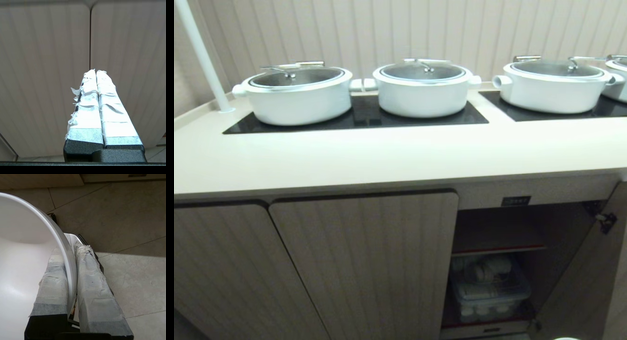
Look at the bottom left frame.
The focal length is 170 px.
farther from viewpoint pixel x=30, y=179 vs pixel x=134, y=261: Pixel x=134, y=261.
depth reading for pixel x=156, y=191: 829mm.
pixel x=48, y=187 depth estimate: 926mm.
